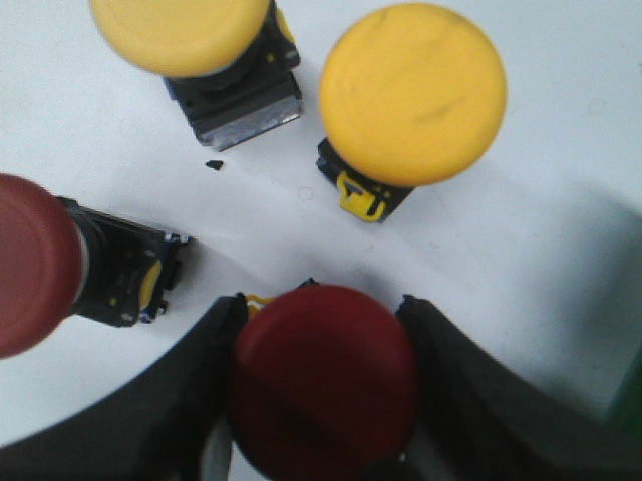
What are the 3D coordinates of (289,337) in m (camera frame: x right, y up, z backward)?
(-0.006, -0.024, -0.098)

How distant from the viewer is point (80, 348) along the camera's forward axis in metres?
0.17

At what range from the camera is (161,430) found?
66 mm

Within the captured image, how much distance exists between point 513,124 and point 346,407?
12.2 centimetres

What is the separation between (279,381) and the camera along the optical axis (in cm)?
9.6

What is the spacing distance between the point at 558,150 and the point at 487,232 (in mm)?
38

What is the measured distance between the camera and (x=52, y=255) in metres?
0.10

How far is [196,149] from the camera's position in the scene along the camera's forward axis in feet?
0.58

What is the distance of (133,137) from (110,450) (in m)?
0.14

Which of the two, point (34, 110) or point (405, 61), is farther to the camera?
point (34, 110)

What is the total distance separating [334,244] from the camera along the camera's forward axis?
172mm

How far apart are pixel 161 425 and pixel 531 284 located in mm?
138

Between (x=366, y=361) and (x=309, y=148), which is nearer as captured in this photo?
(x=366, y=361)

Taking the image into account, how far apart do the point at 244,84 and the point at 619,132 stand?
0.424 feet

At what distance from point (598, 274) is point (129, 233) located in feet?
0.49

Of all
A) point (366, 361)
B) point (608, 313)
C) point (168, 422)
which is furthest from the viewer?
point (608, 313)

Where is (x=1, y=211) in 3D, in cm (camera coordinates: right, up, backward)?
(-6.4, 0.1, -9.9)

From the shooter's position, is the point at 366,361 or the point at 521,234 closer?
the point at 366,361

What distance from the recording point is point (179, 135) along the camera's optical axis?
17.8 cm

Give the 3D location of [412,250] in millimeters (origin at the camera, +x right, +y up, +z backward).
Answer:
(32, -11, -171)

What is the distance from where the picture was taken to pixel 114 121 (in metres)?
0.18

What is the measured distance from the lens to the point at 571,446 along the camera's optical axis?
63 mm

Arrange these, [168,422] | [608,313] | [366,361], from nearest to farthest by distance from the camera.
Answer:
[168,422] < [366,361] < [608,313]
